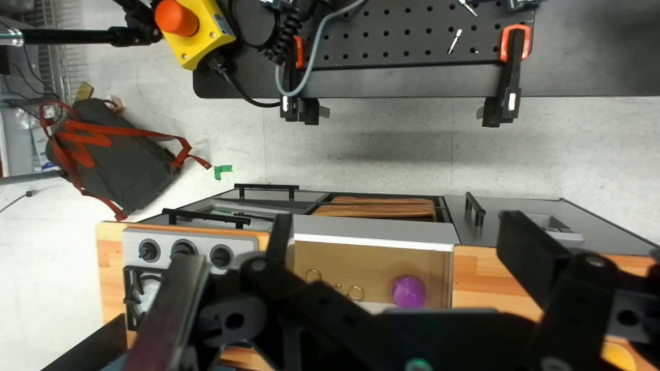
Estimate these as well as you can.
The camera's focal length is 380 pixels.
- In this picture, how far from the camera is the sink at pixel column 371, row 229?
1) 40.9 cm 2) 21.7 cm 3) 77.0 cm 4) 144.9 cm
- 3
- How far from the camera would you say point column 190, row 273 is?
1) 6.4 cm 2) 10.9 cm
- 2
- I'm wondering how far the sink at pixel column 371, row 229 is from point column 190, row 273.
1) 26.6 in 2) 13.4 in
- 1
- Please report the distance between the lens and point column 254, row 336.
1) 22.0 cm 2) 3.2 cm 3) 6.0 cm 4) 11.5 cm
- 4
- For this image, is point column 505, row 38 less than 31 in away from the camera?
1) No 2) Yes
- 2
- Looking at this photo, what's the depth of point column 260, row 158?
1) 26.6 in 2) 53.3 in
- 2
